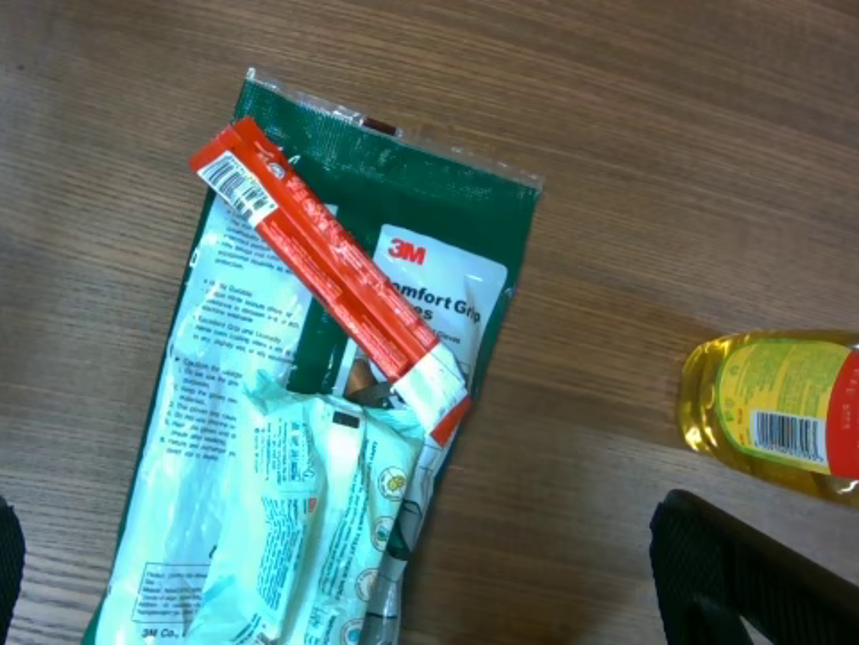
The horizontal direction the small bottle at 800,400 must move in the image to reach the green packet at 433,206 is left.
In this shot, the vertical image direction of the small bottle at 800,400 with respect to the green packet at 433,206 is down.
